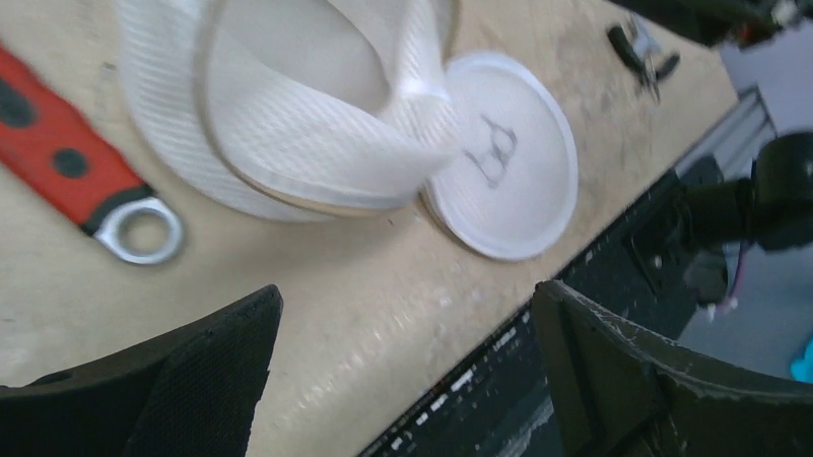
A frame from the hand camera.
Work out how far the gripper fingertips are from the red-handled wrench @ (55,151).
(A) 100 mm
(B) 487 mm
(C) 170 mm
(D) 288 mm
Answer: C
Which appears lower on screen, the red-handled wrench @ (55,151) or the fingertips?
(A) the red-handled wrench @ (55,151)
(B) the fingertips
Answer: B
